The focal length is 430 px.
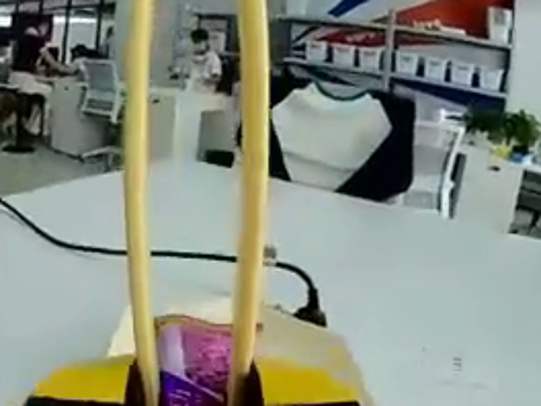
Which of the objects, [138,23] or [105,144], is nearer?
[138,23]

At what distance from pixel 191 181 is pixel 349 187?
1.270 feet

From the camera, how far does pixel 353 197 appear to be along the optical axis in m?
1.00

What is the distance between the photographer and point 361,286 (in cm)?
55.1

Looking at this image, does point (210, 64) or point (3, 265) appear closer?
point (3, 265)

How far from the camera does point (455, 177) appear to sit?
2.49 m

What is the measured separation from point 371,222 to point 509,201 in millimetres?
1990

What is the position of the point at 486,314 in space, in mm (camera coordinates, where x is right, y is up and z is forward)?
(289, -149, 507)

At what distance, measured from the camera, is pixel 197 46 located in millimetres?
4447

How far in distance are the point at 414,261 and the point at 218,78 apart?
4226 millimetres

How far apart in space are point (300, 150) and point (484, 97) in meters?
3.84

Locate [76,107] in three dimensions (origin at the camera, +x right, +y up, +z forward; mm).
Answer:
(-1791, 883, 3663)

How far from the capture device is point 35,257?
0.47 metres

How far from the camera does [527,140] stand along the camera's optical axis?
8.243 feet

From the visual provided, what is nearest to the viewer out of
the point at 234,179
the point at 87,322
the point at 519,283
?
the point at 87,322

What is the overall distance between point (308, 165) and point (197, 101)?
2630 millimetres

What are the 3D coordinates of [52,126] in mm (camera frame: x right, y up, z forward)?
(-2129, 743, 3805)

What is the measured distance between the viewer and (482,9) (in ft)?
13.46

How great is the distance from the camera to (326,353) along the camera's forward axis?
354 millimetres

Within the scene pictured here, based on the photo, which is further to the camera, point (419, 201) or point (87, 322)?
point (419, 201)

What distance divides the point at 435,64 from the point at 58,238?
14.927 feet

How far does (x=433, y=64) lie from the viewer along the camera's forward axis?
4287mm

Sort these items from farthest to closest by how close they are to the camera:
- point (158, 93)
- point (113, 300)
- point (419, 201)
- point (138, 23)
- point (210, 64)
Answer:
point (210, 64), point (158, 93), point (419, 201), point (113, 300), point (138, 23)
